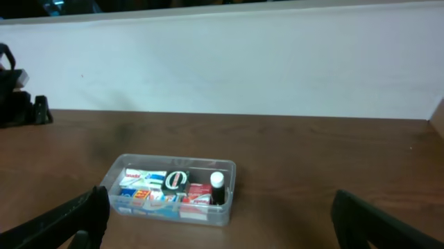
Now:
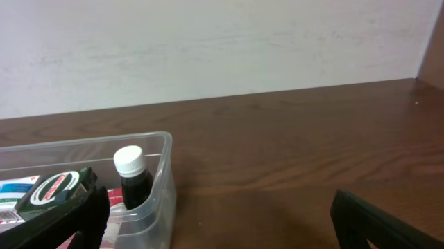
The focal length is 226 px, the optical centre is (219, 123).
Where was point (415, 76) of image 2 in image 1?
[428, 118]
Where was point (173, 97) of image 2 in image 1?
[230, 111]
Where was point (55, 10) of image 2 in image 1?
[161, 52]
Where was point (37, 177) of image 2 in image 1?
[165, 172]
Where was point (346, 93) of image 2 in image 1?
[362, 127]
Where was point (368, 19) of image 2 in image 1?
[391, 75]
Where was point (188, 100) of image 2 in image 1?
[240, 114]
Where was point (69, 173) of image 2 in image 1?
[180, 173]
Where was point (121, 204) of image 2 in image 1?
[207, 195]
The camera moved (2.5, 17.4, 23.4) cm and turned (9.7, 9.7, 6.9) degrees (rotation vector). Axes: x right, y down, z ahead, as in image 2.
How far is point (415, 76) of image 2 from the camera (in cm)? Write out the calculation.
Match in image 1: (428, 118)
Lens distortion: small
Without the rotation = (428, 118) rotated by (-9.7, -9.7, -6.9) degrees = (367, 135)
Shift in y = 135 − 76 = 59 px
Pixels from centre = 135 − 123 = 12 px
Depth = (focal length × move down − pixels from centre × move ahead) ÷ shift = (226 × 17.4 − 12 × 23.4) ÷ 59 = (3932.4 − 280.8) ÷ 59 = 3651.6 ÷ 59 = 61.9 cm
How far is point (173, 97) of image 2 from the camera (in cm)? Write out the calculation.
Match in image 1: (230, 111)
Lens distortion: small
Without the rotation = (230, 111) rotated by (-9.7, -9.7, -6.9) degrees = (192, 151)
Shift in y = 151 − 97 = 54 px
Pixels from centre = 151 − 123 = 28 px
Depth = (focal length × move down − pixels from centre × move ahead) ÷ shift = (226 × 17.4 − 28 × 23.4) ÷ 54 = (3932.4 − 655.2) ÷ 54 = 3277.2 ÷ 54 = 60.7 cm
